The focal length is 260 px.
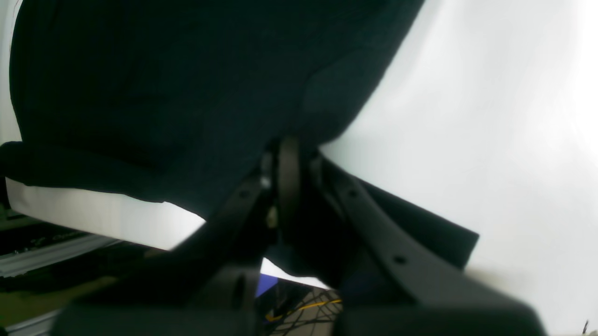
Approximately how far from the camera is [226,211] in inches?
3.03

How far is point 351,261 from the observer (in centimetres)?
7.3

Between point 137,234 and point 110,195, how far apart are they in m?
0.072

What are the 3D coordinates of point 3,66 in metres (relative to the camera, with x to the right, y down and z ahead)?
(-0.584, -0.202, 0.492)

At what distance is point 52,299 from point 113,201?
68.9 cm

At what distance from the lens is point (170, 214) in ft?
0.859

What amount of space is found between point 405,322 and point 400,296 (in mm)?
12

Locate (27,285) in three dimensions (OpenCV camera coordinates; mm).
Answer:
(-809, 349, 744)

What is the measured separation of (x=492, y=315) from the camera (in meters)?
0.039

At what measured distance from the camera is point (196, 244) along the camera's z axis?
0.208 feet

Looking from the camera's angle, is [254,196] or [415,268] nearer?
[415,268]

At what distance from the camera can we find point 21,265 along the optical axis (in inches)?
30.10

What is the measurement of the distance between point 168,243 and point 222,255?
26.3 cm

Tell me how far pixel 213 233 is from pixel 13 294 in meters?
1.064

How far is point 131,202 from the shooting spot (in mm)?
308

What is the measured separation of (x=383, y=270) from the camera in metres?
0.055

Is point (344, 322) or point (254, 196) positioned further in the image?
point (254, 196)

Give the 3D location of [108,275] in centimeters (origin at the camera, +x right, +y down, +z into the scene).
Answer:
(-66.4, 37.4, 88.4)

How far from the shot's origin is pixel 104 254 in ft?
3.042

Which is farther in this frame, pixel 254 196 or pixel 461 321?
pixel 254 196

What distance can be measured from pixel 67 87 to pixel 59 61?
43mm
